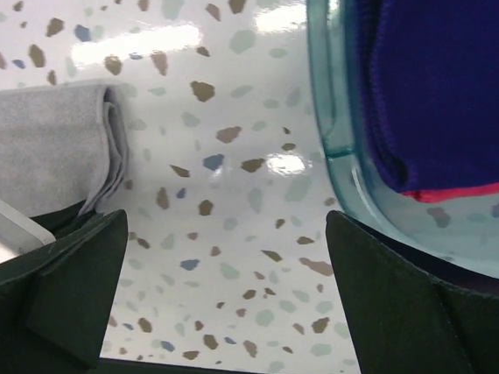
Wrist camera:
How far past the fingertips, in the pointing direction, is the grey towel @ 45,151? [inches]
5.3 in.
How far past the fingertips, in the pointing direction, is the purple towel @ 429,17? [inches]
4.0 in.
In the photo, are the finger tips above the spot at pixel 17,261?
Yes.
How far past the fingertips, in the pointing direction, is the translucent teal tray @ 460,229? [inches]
2.0 in.
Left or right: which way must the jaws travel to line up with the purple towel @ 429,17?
Right.
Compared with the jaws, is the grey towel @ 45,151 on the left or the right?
Left.
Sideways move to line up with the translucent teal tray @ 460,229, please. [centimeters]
Right: 17.2 cm.
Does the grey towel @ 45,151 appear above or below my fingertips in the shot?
Above.
